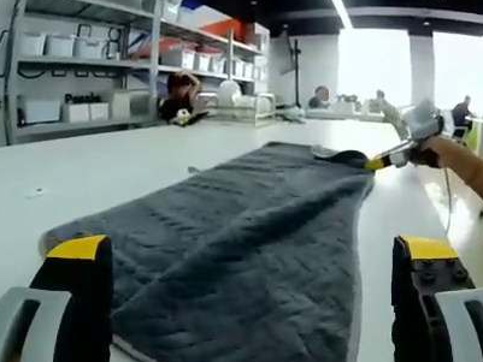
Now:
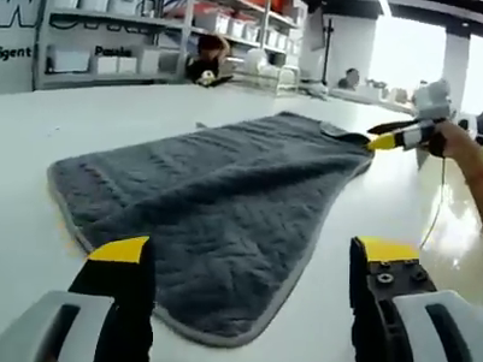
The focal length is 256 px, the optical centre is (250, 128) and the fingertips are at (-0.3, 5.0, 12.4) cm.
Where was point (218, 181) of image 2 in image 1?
[242, 233]
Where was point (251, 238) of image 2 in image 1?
[298, 290]
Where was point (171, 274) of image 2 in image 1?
[234, 353]
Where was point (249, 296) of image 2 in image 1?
[326, 353]
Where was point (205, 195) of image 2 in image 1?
[233, 252]
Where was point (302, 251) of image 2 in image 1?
[353, 289]
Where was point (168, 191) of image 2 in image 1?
[191, 255]
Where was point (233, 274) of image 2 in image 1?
[302, 336]
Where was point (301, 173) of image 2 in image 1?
[318, 206]
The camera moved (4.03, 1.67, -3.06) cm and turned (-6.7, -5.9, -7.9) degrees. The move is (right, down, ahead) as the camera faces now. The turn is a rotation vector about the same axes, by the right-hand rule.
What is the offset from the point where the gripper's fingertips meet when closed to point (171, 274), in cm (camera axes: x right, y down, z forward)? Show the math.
Same point in image 1: (234, 353)
Lens distortion: large, but it mostly cancels out here
Without the rotation = (234, 353) rotated by (6.7, 5.9, 7.9) degrees = (235, 301)
Disparity in x = 235 - 171 = 64 px
Pixels from centre = 235 - 250 = -15 px
Depth = (focal length * move right - pixels from centre * move ahead) / disparity = (256 * 4.03 - (-15) * (-3.06)) / 64 = (1031.68 - 45.9) / 64 = 985.78 / 64 = 15.4 cm
Right of the camera ≈ -5.6 cm
Down from the camera ≈ 10.4 cm
Offset = (right, down, depth) - fingertips = (-5.6, 10.4, 15.4) - (-0.3, 5.0, 12.4) = (-5.3, 5.4, 3.0) cm
Between the fingers? no
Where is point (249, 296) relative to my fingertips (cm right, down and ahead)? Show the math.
Same point in image 1: (326, 353)
Lens distortion: too large to triangulate
Estimated depth ≈ 15.0 cm
Right of the camera ≈ 0.0 cm
Down from the camera ≈ 11.7 cm
Offset = (right, down, depth) - fingertips = (0.0, 11.7, 15.0) - (-0.3, 5.0, 12.4) = (0.3, 6.7, 2.6) cm
Between the fingers? no
